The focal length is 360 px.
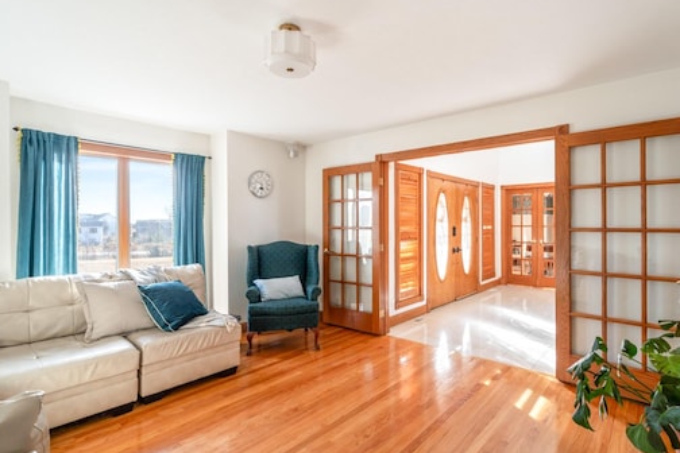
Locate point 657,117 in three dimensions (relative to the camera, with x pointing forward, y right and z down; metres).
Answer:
(2.51, 2.31, -0.79)

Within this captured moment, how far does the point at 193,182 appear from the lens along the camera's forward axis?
14.3 feet

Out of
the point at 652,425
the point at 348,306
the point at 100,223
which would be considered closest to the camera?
the point at 652,425

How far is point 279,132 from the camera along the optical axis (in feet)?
14.4

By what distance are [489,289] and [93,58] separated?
674cm

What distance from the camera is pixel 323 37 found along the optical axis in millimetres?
2138

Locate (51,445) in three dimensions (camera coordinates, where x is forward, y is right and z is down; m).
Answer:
(2.24, -1.71, 1.31)

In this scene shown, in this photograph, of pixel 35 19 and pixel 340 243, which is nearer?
pixel 35 19

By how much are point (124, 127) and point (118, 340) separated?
2320 millimetres

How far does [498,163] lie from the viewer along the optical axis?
730cm

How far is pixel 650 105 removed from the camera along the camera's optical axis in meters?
2.54

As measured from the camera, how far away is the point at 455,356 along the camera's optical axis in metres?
3.51

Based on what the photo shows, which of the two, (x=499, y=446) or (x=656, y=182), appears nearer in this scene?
(x=499, y=446)

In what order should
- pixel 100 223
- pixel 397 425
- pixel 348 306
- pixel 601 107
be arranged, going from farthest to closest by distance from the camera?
1. pixel 348 306
2. pixel 100 223
3. pixel 601 107
4. pixel 397 425

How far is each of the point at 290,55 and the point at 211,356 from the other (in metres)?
2.40

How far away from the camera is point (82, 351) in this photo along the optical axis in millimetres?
2553

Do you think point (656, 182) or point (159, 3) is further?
point (656, 182)

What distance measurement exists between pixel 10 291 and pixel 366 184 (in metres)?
3.37

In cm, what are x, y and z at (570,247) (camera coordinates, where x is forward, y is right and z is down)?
(289, 191, 17)

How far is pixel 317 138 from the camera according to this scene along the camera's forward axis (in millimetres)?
4685

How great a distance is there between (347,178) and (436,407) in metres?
2.93

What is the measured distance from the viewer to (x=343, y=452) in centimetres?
207

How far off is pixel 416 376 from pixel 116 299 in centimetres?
251
